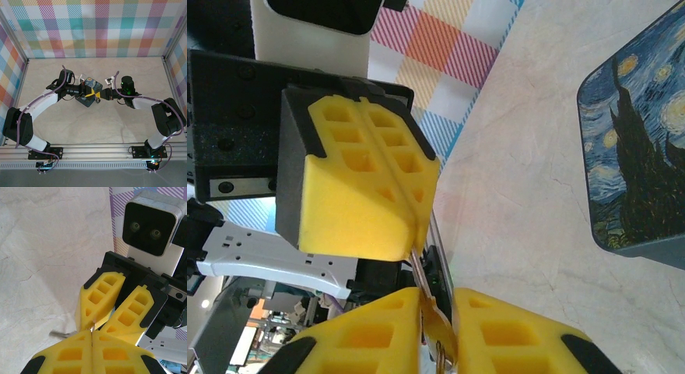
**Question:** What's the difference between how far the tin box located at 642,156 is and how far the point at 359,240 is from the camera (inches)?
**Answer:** ~2.6 inches.

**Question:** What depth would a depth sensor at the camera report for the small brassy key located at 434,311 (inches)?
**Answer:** ~3.4 inches.

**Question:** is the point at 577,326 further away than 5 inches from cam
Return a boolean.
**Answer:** True

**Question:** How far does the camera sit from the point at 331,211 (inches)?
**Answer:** ~3.6 inches.

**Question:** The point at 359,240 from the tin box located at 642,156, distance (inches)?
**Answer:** ~5.9 inches.

